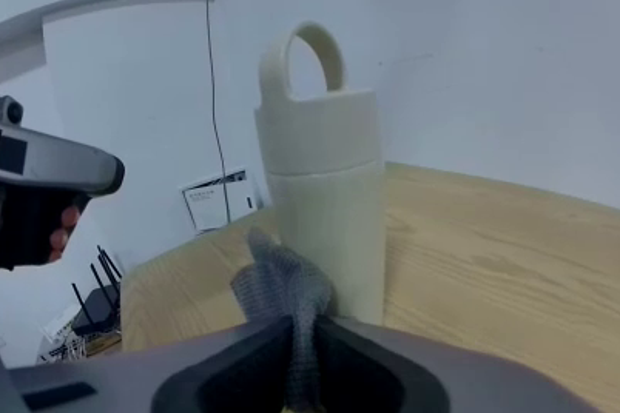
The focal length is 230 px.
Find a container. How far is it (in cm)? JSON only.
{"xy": [321, 202], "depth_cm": 9.6}
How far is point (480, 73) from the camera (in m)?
0.33
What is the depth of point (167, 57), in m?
0.73
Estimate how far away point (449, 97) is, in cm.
39.0
